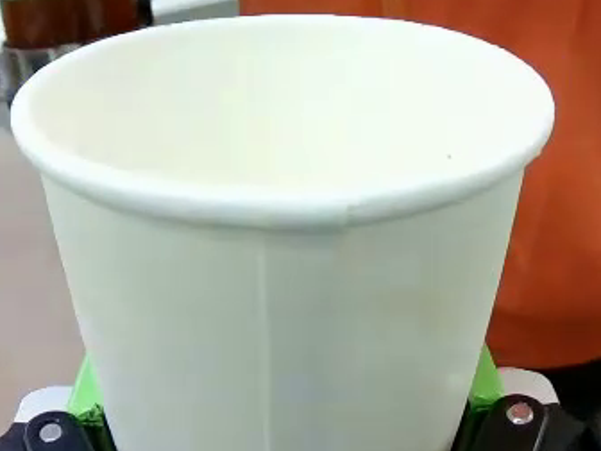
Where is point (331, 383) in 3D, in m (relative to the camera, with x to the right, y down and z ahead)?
(0.004, 0.019, 0.077)

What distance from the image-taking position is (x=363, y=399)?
3.16 inches

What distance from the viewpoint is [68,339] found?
1.358ft

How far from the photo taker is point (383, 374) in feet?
0.259

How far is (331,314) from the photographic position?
0.071 meters

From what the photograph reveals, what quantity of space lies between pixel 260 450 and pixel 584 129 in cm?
27.7

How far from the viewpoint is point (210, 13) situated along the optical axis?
1.719m

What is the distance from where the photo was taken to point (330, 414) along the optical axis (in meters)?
0.080

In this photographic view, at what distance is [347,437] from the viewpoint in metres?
0.083

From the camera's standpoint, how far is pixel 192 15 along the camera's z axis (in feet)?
5.541

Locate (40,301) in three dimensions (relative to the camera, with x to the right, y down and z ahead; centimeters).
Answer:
(-19.1, 5.9, 45.6)

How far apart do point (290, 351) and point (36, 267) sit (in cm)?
47.5

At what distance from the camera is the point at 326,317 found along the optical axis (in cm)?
7.1

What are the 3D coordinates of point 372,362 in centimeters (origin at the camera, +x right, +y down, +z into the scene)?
(0.9, 1.6, 7.7)
